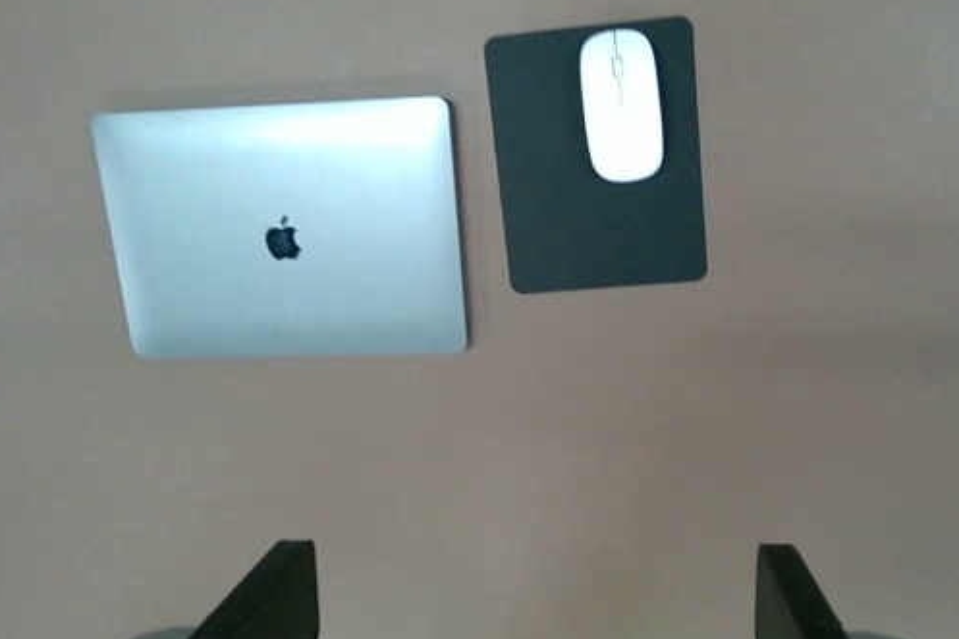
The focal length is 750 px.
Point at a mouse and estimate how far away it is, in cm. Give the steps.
Location: (622, 107)
Edges: (613, 29), (630, 182)
Size in pixels = sqrt((630 - 613)**2 + (182 - 29)**2) = 154 px
Real size ~ 11.7 cm
Distance = focal length * real size / size in pixels = 750 * 11.7 / 154 = 57.0 cm
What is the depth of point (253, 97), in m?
0.610
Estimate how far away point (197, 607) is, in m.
0.726
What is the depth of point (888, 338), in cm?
62.0
